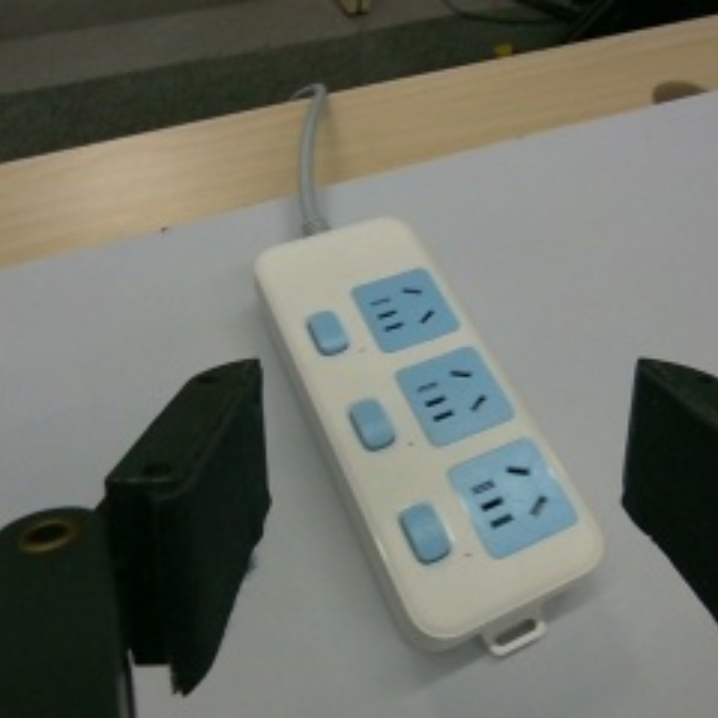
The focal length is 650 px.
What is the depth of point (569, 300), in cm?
30.6
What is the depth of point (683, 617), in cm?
23.0
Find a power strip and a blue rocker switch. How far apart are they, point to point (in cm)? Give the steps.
Power strip: pixel (480, 537), depth ≈ 20.9 cm
Blue rocker switch: pixel (420, 519), depth ≈ 21.0 cm
Gap in the image plane ≈ 2.0 cm
Depth gap = 21.0 - 20.9 = 0.1 cm
Total distance = √(gap in the image plane² + depth gap²) = √(2.0² + 0.1²) = 2.0 cm
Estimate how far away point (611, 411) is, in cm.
27.4
